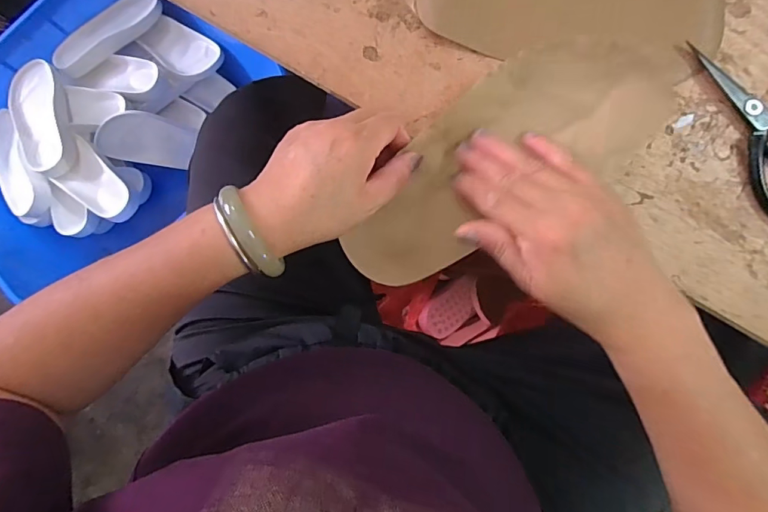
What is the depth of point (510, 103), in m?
0.321
